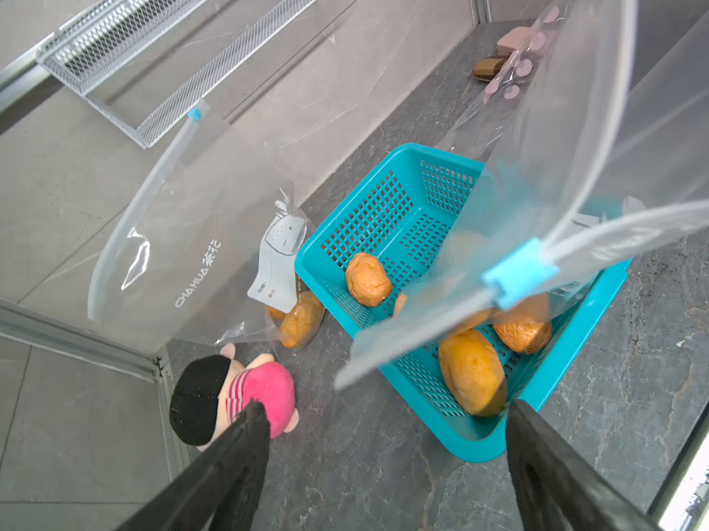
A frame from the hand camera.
Q: Let's figure out how wide the yellow-orange potato at (367, 280) is.
[A] 33.9 cm [B] 10.5 cm [C] 18.9 cm [D] 5.9 cm
A: D
Q: What distance separates the yellow-orange potato at (367, 280) from the plush doll at (216, 387)?
[A] 42.1 cm [B] 25.4 cm [C] 15.3 cm
A: B
Q: which one closer to camera, the teal basket or the yellow-orange potato at (367, 280)?
[A] the yellow-orange potato [B] the teal basket
A: A
